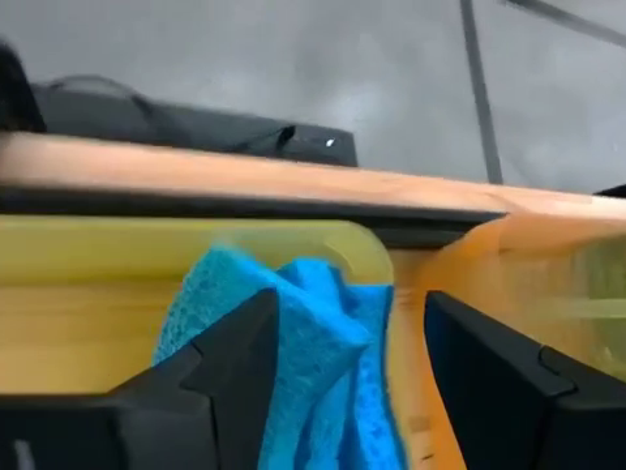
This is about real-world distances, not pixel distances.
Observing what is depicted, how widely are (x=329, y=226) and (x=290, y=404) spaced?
0.057 metres

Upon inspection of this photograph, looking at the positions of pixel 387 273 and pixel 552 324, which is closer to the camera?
pixel 387 273

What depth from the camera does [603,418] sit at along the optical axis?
4.8cm

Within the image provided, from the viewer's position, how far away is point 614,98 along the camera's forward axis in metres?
1.899

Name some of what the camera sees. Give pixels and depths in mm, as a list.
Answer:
- blue sponge (294, 345): 110 mm

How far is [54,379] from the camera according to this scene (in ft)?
0.505

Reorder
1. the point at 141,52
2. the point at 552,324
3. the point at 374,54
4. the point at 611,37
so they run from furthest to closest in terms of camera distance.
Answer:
the point at 611,37
the point at 374,54
the point at 141,52
the point at 552,324

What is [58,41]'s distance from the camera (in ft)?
3.329

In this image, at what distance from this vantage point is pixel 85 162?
17.4 cm

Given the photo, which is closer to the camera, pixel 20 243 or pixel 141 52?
pixel 20 243

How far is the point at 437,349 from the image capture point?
0.308ft

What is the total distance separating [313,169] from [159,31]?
1.104 m

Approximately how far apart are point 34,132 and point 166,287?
3.44 inches

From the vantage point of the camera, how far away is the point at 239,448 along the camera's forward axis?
0.235 feet

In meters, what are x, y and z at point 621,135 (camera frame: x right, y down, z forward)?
(1.380, -0.445, 1.844)

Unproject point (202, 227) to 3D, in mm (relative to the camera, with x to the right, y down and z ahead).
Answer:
(-33, -2, 128)

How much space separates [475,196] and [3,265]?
0.236 metres

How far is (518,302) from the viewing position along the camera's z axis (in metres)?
0.175
